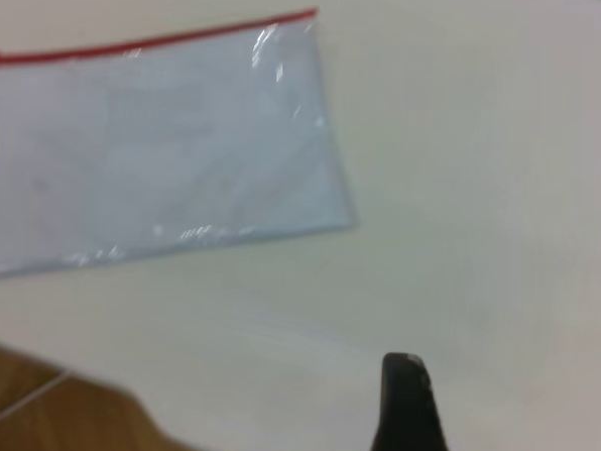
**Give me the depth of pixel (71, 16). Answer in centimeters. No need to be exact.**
Around 63cm.

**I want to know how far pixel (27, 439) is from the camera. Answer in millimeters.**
Roughly 1245mm.

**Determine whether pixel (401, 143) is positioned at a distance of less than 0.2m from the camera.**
No

